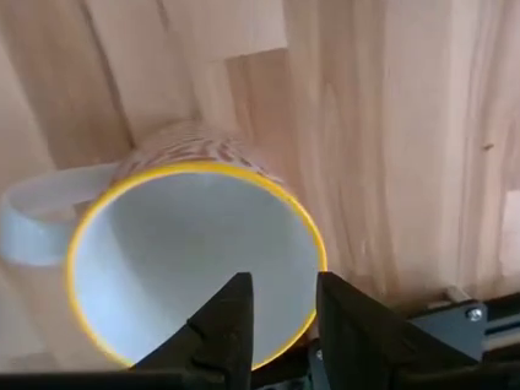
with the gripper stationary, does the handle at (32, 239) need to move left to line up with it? No.
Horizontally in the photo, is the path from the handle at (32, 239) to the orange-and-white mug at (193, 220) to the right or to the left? right
